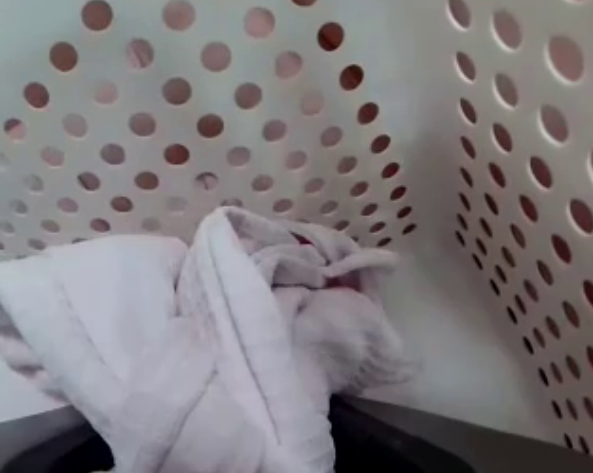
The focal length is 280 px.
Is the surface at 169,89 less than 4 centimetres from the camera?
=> No.
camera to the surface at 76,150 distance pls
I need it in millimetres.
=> 77 millimetres.
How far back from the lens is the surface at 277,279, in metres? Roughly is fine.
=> 0.10 metres.
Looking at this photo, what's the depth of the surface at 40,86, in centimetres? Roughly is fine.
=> 6 centimetres.
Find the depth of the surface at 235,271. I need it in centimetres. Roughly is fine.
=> 8 centimetres.
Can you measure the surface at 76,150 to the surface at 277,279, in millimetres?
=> 84 millimetres.
